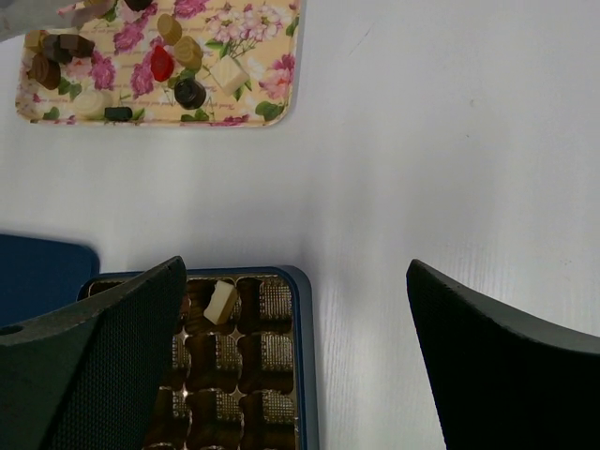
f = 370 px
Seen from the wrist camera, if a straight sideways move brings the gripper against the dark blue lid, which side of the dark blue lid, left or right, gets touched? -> right
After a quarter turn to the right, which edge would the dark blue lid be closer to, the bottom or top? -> top
